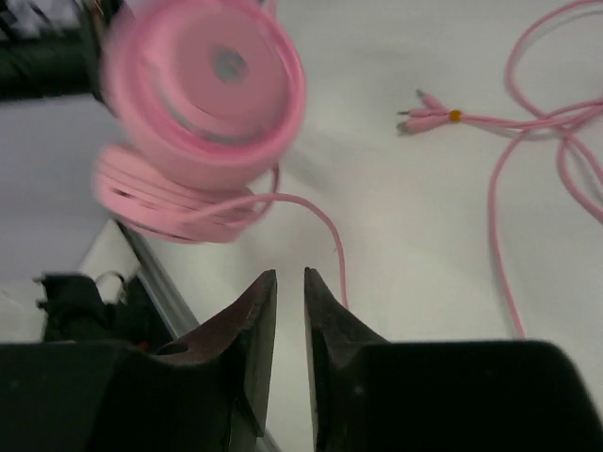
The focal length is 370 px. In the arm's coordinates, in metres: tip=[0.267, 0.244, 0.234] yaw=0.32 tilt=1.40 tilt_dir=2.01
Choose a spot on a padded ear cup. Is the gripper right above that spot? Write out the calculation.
Padded ear cup: pixel (154, 206)
Where the gripper would land: (451, 348)
Gap right in the image: about -0.092 m
Gap up in the image: about 0.061 m
Image right, in the arm's axes = (cos(yaw), sin(yaw)) = (cos(0.32), sin(0.32)) = (0.949, 0.315)
Image up, in the arm's axes = (-sin(yaw), cos(yaw)) = (-0.315, 0.949)
Move = gap right * image right + gap up * image up = -0.092 * (0.949, 0.315) + 0.061 * (-0.315, 0.949) = (-0.107, 0.029) m
Target = tip + move = (0.267, 0.244) + (-0.107, 0.029) = (0.160, 0.273) m
Distance to move = sqrt((-0.107)^2 + 0.029^2) = 0.111 m
Lined up (within 0.02 m)? 0.111 >= 0.02, so no
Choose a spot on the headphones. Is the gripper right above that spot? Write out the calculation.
Headphones: pixel (203, 79)
Where the gripper would land: (451, 348)
Gap right in the image: about -0.038 m
Gap up in the image: about 0.115 m
Image right, in the arm's axes = (cos(yaw), sin(yaw)) = (cos(0.32), sin(0.32)) = (0.949, 0.315)
Image up, in the arm's axes = (-sin(yaw), cos(yaw)) = (-0.315, 0.949)
Move = gap right * image right + gap up * image up = -0.038 * (0.949, 0.315) + 0.115 * (-0.315, 0.949) = (-0.072, 0.097) m
Target = tip + move = (0.267, 0.244) + (-0.072, 0.097) = (0.195, 0.341) m
Distance to move = sqrt((-0.072)^2 + 0.097^2) = 0.121 m
Lined up (within 0.02 m)? 0.121 >= 0.02, so no
